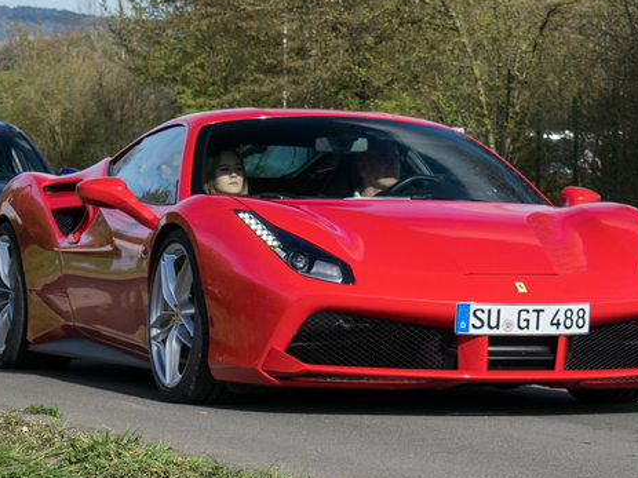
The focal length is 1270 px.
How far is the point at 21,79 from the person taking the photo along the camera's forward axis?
62142 millimetres

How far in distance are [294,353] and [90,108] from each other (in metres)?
49.4

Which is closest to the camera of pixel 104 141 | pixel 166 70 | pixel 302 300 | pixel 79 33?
pixel 302 300

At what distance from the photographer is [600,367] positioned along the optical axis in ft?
16.7

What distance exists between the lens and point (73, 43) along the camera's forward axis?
2792 inches

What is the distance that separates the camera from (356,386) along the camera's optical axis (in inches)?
196

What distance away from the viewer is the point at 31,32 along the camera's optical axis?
73.0 m

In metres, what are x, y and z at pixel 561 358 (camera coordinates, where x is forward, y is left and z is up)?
(4.97, -0.95, -0.47)

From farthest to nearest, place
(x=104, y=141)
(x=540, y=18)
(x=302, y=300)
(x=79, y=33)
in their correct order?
(x=79, y=33)
(x=104, y=141)
(x=540, y=18)
(x=302, y=300)

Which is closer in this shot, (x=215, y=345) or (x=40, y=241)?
(x=215, y=345)

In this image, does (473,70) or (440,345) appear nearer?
(440,345)

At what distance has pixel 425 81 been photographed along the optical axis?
76.0ft

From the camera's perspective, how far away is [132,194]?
6092mm

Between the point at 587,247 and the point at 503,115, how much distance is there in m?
16.1

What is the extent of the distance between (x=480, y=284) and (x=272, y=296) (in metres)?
0.80

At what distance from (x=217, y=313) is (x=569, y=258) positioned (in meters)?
1.45

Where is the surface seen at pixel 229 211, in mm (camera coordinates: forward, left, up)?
(5231, 367, 113)

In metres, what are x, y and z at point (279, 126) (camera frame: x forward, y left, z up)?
(6.31, 0.20, 0.56)

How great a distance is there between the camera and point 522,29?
2095 centimetres

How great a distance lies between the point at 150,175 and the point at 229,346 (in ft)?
5.29

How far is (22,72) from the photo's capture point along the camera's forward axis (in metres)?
63.6

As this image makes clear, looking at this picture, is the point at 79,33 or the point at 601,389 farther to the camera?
the point at 79,33

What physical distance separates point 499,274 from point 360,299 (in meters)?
0.58
